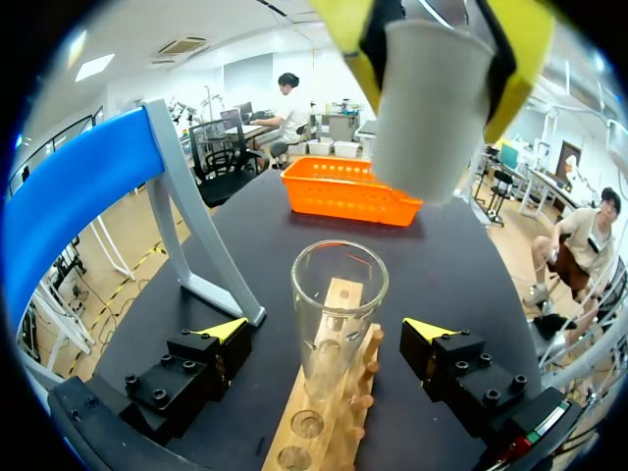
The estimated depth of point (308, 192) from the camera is 40.4 cm.
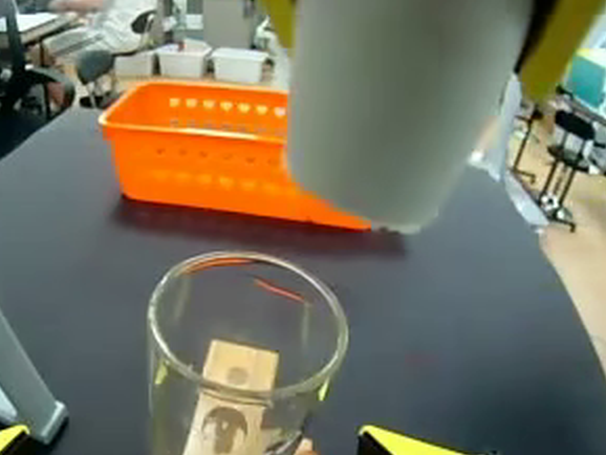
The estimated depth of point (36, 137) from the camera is 52.3 cm.
